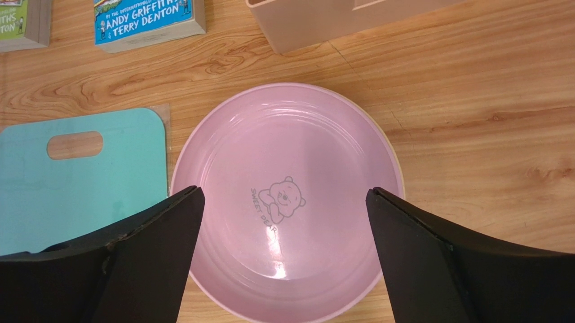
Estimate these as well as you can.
Determine whether the spot at pixel (103, 270) is positioned farther from the camera than the pink plate seen at (287, 148).
Answer: No.
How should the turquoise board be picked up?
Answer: Grip it by the handle slot
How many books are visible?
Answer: Two
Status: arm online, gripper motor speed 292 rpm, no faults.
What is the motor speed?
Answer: 292 rpm
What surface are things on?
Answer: A wooden surface
